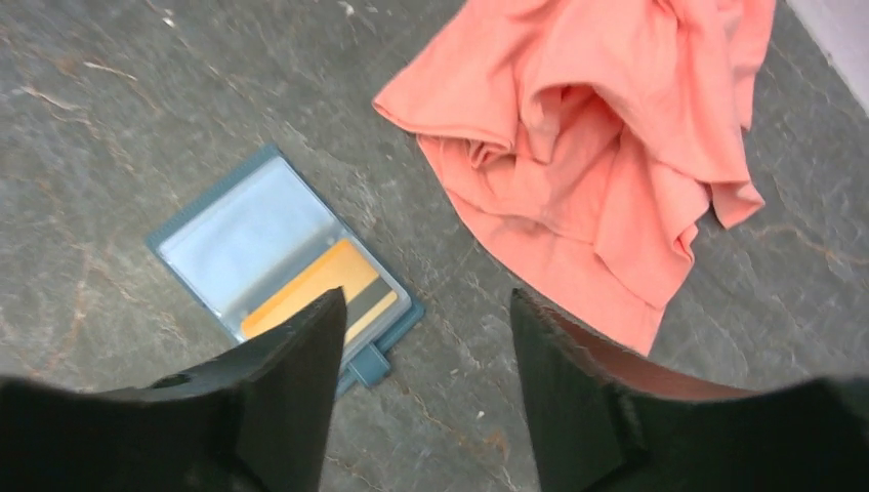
> Which side of the photo is the cloth at (571, 101) on, right or left?
right
> Ignoring the half of the frame that the part of the cloth at (571, 101) is in, which half remains to look at, left or right?
left
